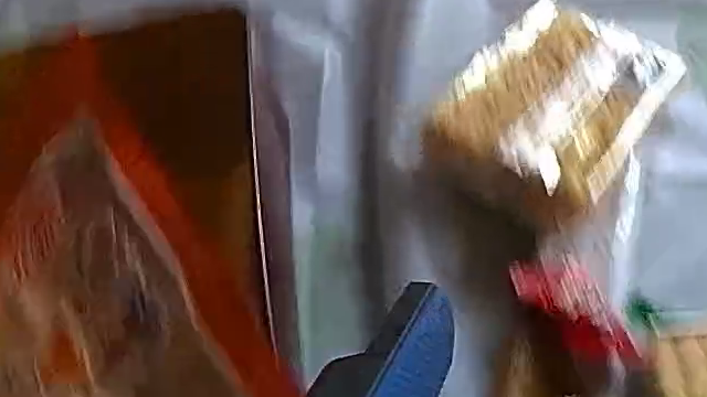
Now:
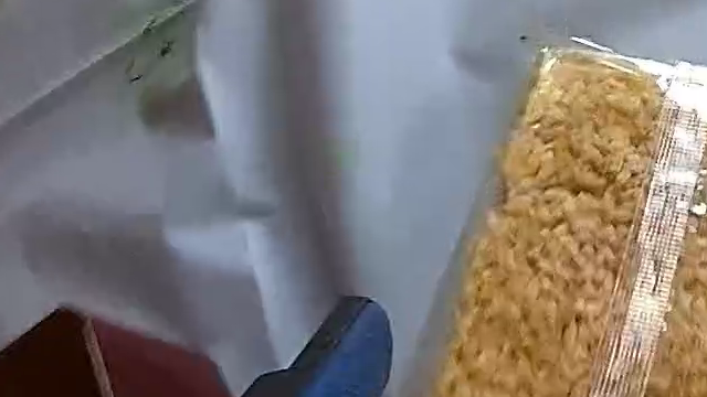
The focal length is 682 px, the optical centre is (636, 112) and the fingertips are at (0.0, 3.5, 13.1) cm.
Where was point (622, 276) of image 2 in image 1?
[550, 95]
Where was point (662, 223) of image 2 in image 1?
[579, 83]
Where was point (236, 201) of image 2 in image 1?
[329, 22]
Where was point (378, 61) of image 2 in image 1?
out of view
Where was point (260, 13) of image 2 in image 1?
out of view
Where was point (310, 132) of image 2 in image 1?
[392, 5]
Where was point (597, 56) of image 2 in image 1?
[571, 10]
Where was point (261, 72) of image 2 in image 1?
out of view
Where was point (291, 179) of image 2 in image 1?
[368, 23]
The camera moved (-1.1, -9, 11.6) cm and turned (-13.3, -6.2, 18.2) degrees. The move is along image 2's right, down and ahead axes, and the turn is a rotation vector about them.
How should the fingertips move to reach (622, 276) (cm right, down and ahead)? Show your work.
Match in image 1: (550, 95)
Lens distortion: small
Corrected for the turn = (550, 95) rotated by (13.3, 6.2, -18.2) degrees = (595, -47)
Shift in y = -47 − 276 = -323 px
Pixels from centre = -47 − 112 = -159 px
Depth = (focal length × move down − pixels from centre × move ahead) ÷ shift = (682 × (-9) − (-159) × 11.6) ÷ (-323) = (-6138 − (-1844.4)) ÷ (-323) = -4293.6 ÷ (-323) = 13.3 cm
Right of the camera = (x − centre x) × depth ÷ focal length = (622 − 636) × 13.3 ÷ 682 = -0.3 cm
Down from the camera = (y − centre y) × depth ÷ focal length = (276 − 112) × 13.3 ÷ 682 = 3.2 cm
Offset = (right, down, depth) − fingertips = (-0.3, 3.2, 13.3) − (0.0, 3.5, 13.1) = (-0.3, -0.3, 0.2) cm
Is that point where the fingertips would close? yes
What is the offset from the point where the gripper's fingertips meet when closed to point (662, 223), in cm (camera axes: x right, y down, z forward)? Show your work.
Match in image 1: (579, 83)
Lens distortion: small
Corrected for the turn = (579, 83) rotated by (13.3, 6.2, -18.2) degrees = (619, -69)
Shift in y = -69 − 223 = -292 px
Pixels from centre = -69 − 112 = -181 px
Depth = (focal length × move down − pixels from centre × move ahead) ÷ shift = (682 × (-9) − (-181) × 11.6) ÷ (-292) = (-6138 − (-2099.6)) ÷ (-292) = -4038.4 ÷ (-292) = 13.8 cm
Right of the camera = (x − centre x) × depth ÷ focal length = (662 − 636) × 13.8 ÷ 682 = 0.5 cm
Down from the camera = (y − centre y) × depth ÷ focal length = (223 − 112) × 13.8 ÷ 682 = 2.2 cm
Offset = (right, down, depth) − fingertips = (0.5, 2.2, 13.8) − (0.0, 3.5, 13.1) = (0.5, -1.3, 0.7) cm
Is that point where the fingertips would close? maybe
